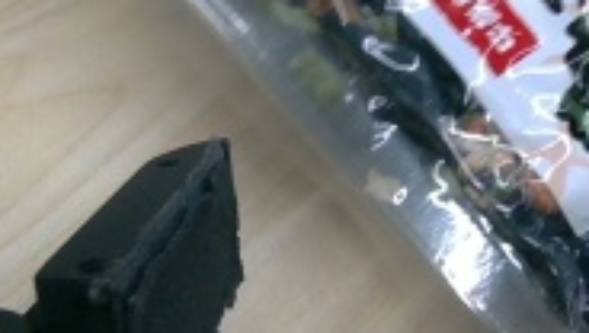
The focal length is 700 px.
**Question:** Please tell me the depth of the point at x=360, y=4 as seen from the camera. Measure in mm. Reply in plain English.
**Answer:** Around 132 mm.

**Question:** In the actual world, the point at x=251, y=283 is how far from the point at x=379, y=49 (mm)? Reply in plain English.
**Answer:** Somewhere around 53 mm.

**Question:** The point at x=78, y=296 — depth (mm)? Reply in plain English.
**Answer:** Somewhere near 68 mm.

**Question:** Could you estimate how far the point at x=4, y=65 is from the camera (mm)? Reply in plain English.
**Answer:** That's 166 mm.

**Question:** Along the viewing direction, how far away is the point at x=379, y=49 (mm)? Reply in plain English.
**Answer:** Close to 130 mm.

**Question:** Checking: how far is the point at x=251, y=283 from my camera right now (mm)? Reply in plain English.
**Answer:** Around 142 mm.

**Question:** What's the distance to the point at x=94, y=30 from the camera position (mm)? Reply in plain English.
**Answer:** 172 mm.

